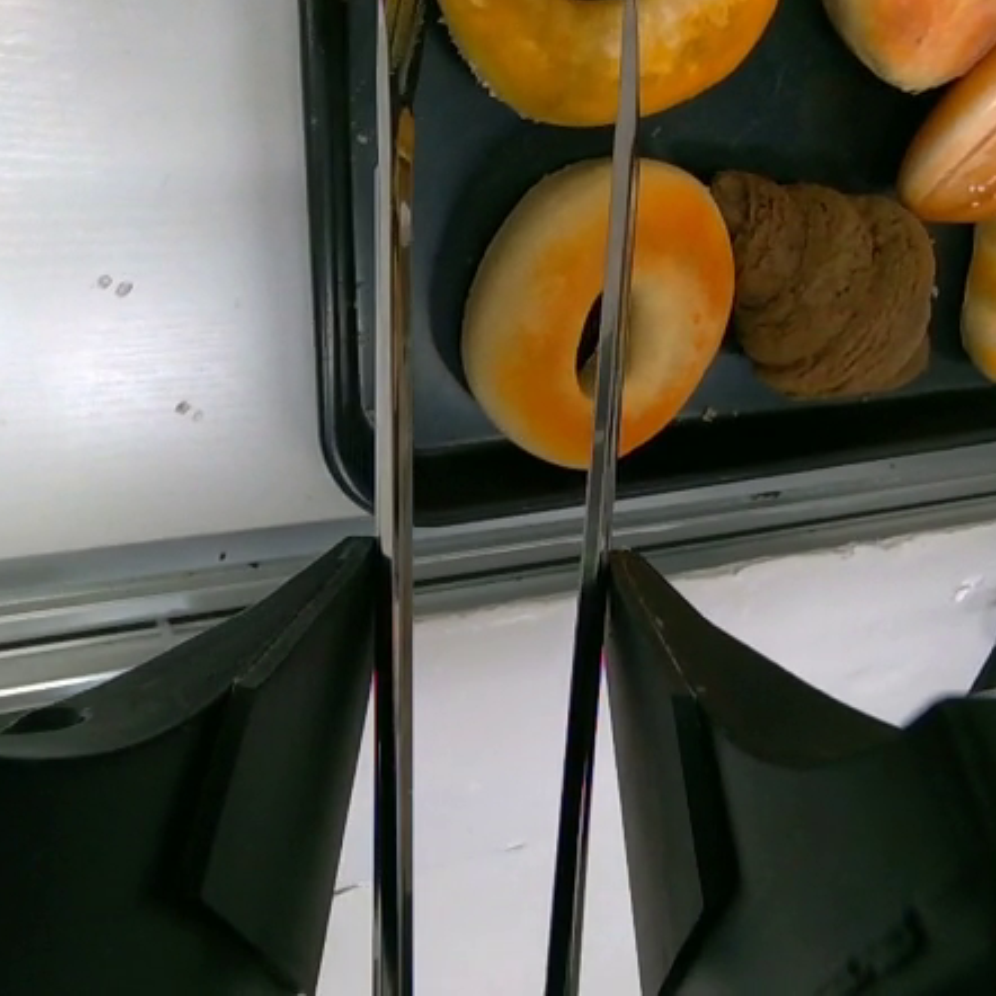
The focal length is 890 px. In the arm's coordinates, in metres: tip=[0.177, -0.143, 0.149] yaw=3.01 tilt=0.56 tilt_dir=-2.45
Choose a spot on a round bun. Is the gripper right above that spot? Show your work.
Round bun: at (535, 291)
Going straight down, the gripper lands at: (338, 343)
Gap right in the image ≈ 0.054 m
Gap up in the image ≈ 0.011 m
Image right, in the arm's axes = (cos(yaw), sin(yaw)) = (cos(3.01), sin(3.01)) = (-0.991, 0.131)
Image up, in the arm's axes = (-sin(yaw), cos(yaw)) = (-0.131, -0.991)
Move = gap right · image right + gap up · image up = 0.054 · (-0.991, 0.131) + 0.011 · (-0.131, -0.991) = (-0.055, -0.004) m
Target = tip + move = (0.177, -0.143) + (-0.055, -0.004) = (0.122, -0.147) m
Distance to move = √((-0.055)² + (-0.004)²) = 0.055 m
Lined up (within 0.02 m)? 0.055 ≥ 0.02, so no
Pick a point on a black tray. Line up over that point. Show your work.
Black tray: at (801, 116)
Going straight down, the gripper lands at: (338, 343)
Gap right in the image ≈ 0.161 m
Gap up in the image ≈ 0.052 m
Image right, in the arm's axes = (cos(yaw), sin(yaw)) = (cos(3.01), sin(3.01)) = (-0.991, 0.131)
Image up, in the arm's axes = (-sin(yaw), cos(yaw)) = (-0.131, -0.991)
Move = gap right · image right + gap up · image up = 0.161 · (-0.991, 0.131) + 0.052 · (-0.131, -0.991) = (-0.166, -0.030) m
Target = tip + move = (0.177, -0.143) + (-0.166, -0.030) = (0.011, -0.173) m
Distance to move = √((-0.166)² + (-0.030)²) = 0.169 m
Lined up before the move (within 0.02 m)? 0.169 ≥ 0.02, so no
